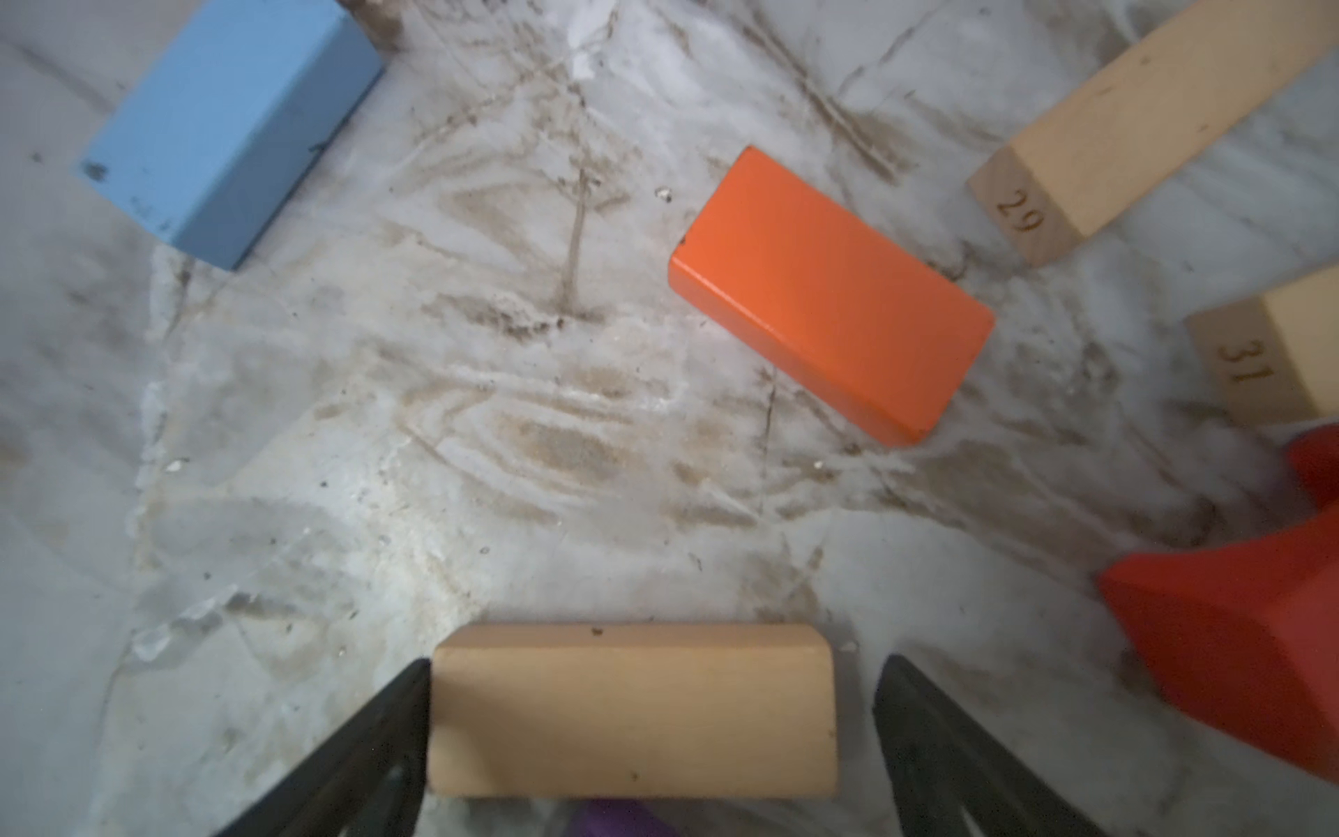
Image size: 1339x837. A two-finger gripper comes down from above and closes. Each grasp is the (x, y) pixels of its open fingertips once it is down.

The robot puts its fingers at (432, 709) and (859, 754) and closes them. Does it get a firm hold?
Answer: Yes

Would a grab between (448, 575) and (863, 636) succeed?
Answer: No

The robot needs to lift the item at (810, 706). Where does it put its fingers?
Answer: [[425, 694], [854, 684]]

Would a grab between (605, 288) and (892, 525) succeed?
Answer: No

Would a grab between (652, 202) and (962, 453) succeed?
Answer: Yes

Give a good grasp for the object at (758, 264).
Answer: [[746, 410], [878, 209]]

